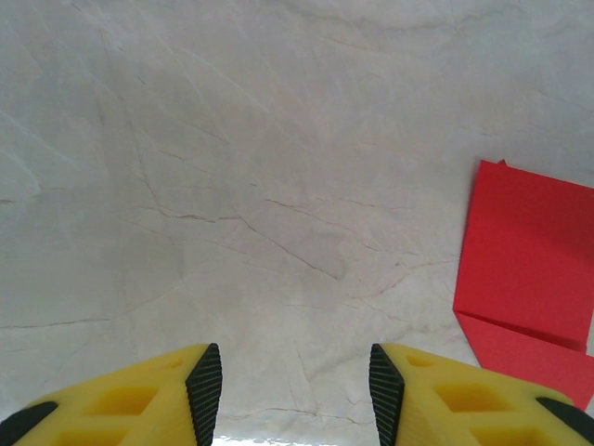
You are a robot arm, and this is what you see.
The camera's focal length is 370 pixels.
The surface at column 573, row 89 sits 11 inches from the camera.
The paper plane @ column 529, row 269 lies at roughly 9 inches from the camera.
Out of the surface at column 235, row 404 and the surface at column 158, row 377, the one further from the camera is the surface at column 235, row 404.
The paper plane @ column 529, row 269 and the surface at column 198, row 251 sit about 8 inches from each other.
